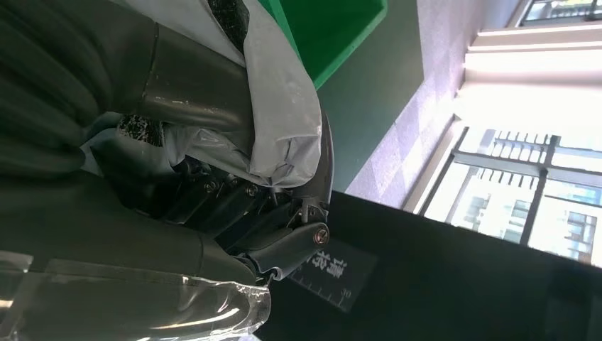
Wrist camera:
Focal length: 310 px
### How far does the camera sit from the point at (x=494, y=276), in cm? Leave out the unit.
21.0

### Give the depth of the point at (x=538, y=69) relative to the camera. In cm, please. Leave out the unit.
305.1

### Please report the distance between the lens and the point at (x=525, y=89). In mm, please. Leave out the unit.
3074

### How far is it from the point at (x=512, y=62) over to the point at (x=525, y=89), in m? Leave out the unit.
0.337

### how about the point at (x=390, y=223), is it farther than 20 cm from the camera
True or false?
True.

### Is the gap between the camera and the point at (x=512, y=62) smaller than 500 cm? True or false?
True.

